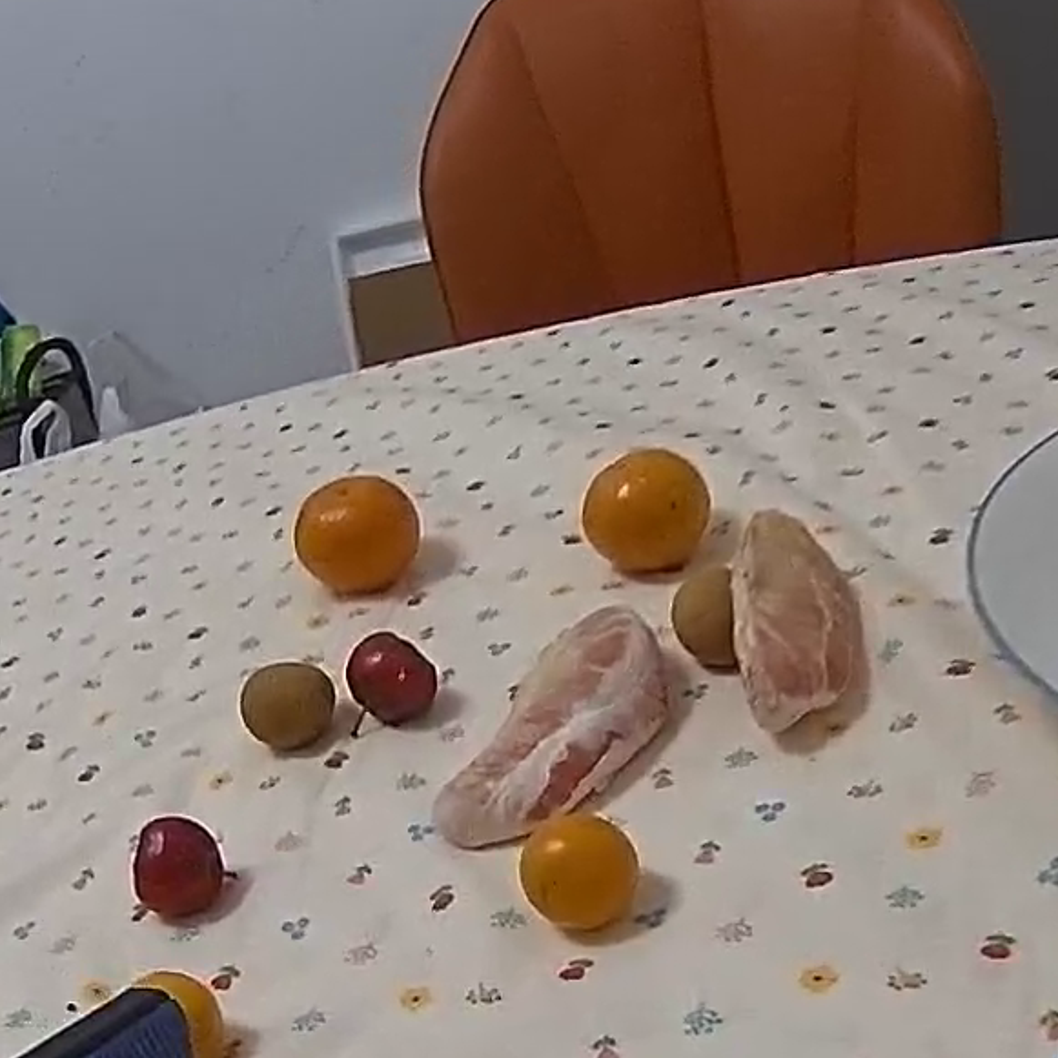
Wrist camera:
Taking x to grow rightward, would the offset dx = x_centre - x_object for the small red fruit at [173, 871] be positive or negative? Positive.
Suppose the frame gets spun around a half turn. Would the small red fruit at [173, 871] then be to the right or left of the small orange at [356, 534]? Right.
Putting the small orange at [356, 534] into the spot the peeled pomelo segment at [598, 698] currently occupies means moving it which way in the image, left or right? Right.
